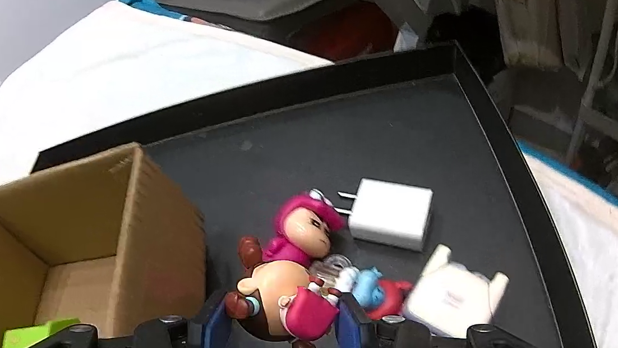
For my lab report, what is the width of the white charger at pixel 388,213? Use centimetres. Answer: Around 4.6 cm across.
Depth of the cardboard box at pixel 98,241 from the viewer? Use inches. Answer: Depth: 10.5 in.
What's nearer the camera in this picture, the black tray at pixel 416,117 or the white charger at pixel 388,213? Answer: It's the white charger.
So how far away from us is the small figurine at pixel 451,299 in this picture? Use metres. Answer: 0.178 m from the camera.
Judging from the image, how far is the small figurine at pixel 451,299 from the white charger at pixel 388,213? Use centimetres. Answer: Roughly 7.3 cm.
